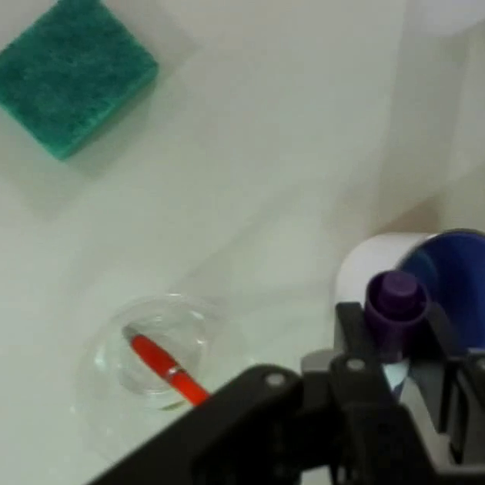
**Question:** Which way should the gripper drift, right or left, to steer clear of the dark purple cap at <397, 305>?
**Answer:** left

**Question:** To keep a napkin apart from the dark purple cap at <397, 305>, which side of the photo, right or left, should it be placed on?
**Answer:** left

